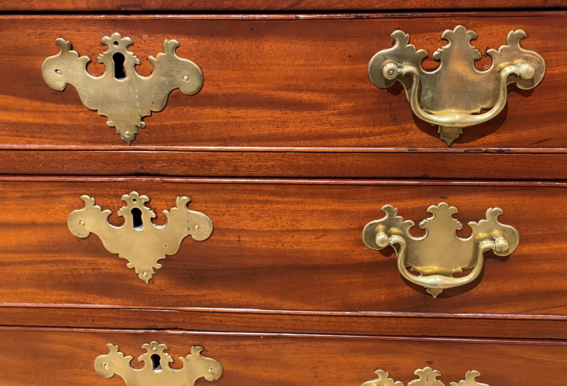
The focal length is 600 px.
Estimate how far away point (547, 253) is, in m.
0.44
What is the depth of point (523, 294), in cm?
44.7
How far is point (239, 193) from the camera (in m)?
0.44
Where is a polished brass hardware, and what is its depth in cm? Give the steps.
Location: (456, 78)
Edge pixels: (371, 80), (543, 75)
Apparent size = √((543 - 371)² + (80 - 75)²) = 172 px
Physical size ≈ 11.4 cm
Depth = focal length · physical size / apparent size = 600 · 11.4 / 172 = 39.8 cm
